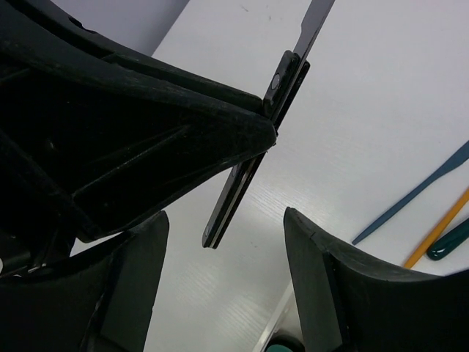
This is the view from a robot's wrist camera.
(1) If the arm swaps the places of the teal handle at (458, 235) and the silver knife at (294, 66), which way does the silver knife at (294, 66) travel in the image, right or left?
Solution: right
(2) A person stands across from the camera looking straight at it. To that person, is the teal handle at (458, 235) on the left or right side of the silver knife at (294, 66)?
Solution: left
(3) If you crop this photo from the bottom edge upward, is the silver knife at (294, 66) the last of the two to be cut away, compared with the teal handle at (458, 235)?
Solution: yes
